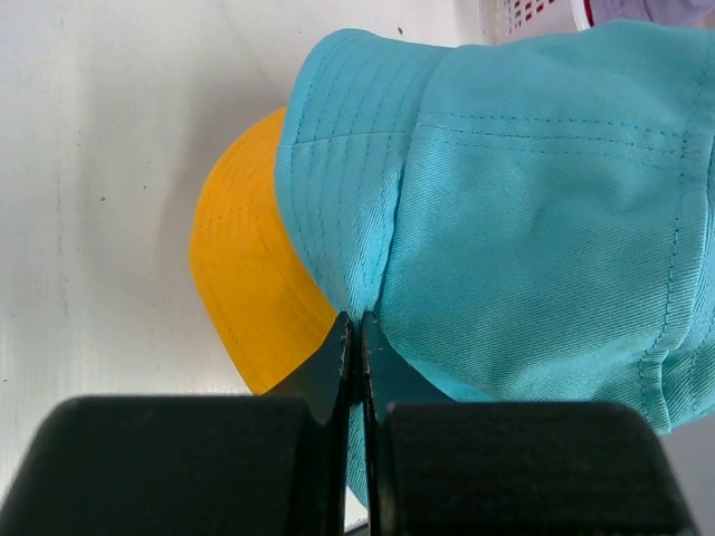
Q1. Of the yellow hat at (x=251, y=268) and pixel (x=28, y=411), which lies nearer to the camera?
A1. The yellow hat at (x=251, y=268)

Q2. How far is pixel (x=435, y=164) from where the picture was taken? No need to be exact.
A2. 144 mm

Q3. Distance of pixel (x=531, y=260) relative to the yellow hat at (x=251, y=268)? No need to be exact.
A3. 103 mm

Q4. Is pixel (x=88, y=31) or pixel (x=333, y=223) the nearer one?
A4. Pixel (x=333, y=223)

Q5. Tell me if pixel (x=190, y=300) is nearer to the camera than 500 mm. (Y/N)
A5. Y

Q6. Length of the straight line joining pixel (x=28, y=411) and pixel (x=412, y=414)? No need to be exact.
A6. 254 mm

